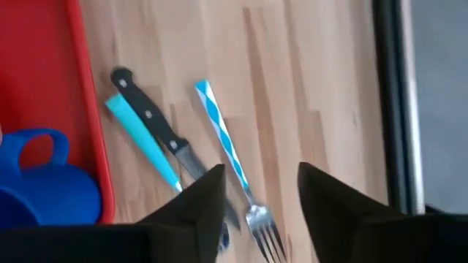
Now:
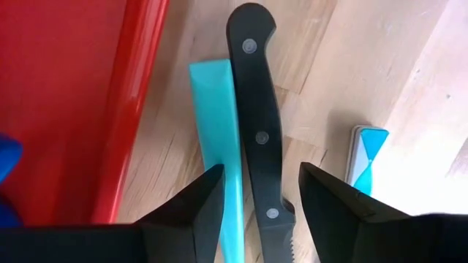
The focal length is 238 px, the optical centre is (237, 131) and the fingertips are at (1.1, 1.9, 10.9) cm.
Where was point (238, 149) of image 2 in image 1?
[144, 127]
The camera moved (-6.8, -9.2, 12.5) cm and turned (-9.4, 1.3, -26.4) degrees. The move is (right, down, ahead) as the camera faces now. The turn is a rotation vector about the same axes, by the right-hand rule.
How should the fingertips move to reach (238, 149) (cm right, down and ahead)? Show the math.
Same point in image 1: (144, 127)
Lens distortion: small
Without the rotation = (144, 127) rotated by (9.4, -1.3, 26.4) degrees = (156, 44)
Shift in y = 44 - 149 = -105 px
Pixels from centre = 44 - 131 = -87 px
Depth = (focal length * move down - pixels from centre * move ahead) / shift = (238 * (-9.2) - (-87) * 12.5) / (-105) = (-2189.6 - (-1087.5)) / (-105) = -1102.1 / (-105) = 10.5 cm
Right of the camera = (x - centre x) * depth / focal length = (238 - 237) * 10.5 / 238 = 0.0 cm
Down from the camera = (y - centre y) * depth / focal length = (149 - 131) * 10.5 / 238 = 0.8 cm
Offset = (right, down, depth) - fingertips = (0.0, 0.8, 10.5) - (1.1, 1.9, 10.9) = (-1.1, -1.1, -0.4) cm
Between the fingers? maybe
